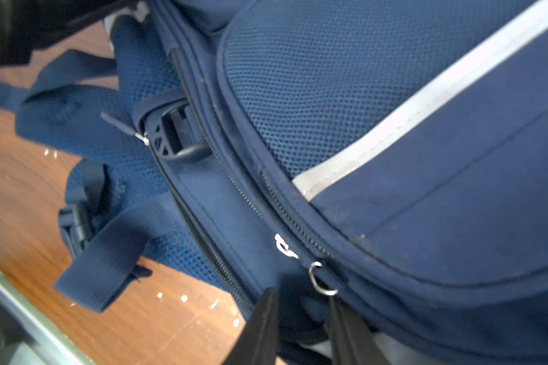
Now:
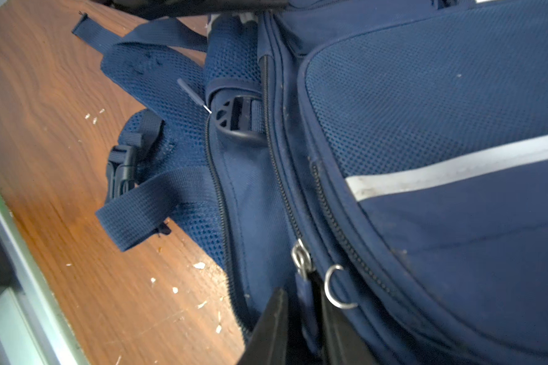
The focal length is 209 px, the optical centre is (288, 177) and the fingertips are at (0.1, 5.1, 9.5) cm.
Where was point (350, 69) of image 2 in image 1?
[267, 32]
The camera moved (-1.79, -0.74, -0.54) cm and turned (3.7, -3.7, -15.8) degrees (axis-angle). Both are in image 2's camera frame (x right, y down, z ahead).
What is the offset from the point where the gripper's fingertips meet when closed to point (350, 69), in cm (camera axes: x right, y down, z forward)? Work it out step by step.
Same point in image 1: (267, 32)
Lens distortion: small
With the camera's turn undone = (267, 32) rotated by (-3.7, 3.7, 15.8) degrees = (318, 52)
Parallax in x = 318 - 350 = -32 px
Pixels from centre = 318 - 288 = 30 px
Depth = (focal length · move right - pixels from centre · move ahead) / parallax = (209 · (-1.79) - 30 · (-0.54)) / (-32) = (-374.11 - (-16.2)) / (-32) = -357.91 / (-32) = 11.2 cm
Right of the camera ≈ 3.3 cm
Down from the camera ≈ -5.4 cm
From the fingertips = (right, down, depth) - fingertips = (3.3, -5.4, 11.2) - (0.1, 5.1, 9.5) = (3.2, -10.5, 1.7) cm
Between the fingers? no
